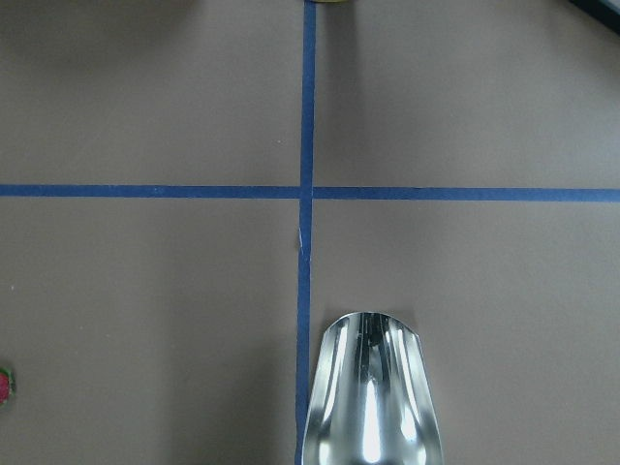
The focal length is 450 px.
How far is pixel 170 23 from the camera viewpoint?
37.2 centimetres

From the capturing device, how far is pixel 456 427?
0.346m

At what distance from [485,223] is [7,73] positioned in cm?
41.5

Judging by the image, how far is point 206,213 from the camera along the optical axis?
1.188 feet

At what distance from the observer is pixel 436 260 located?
351 mm

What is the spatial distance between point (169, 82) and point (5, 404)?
0.295 metres

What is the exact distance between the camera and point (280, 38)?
1.202ft

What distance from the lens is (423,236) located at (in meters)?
0.352

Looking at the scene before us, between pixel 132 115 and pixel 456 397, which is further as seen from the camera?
pixel 132 115

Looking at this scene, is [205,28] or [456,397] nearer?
[456,397]

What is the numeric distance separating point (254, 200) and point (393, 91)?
0.142m

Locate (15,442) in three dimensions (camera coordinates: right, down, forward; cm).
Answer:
(-23.9, 17.1, 36.1)

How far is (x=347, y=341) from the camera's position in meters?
0.341

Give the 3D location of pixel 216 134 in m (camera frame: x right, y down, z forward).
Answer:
(-0.077, -0.079, 0.365)

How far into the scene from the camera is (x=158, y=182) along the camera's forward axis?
1.200 ft

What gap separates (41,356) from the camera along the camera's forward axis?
36.3 centimetres

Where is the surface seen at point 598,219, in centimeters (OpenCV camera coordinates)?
(22.2, -0.9, 34.6)

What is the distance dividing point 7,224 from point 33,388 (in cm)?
13.7

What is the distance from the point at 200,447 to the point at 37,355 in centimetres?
15.2

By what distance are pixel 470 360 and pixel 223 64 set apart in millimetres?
308
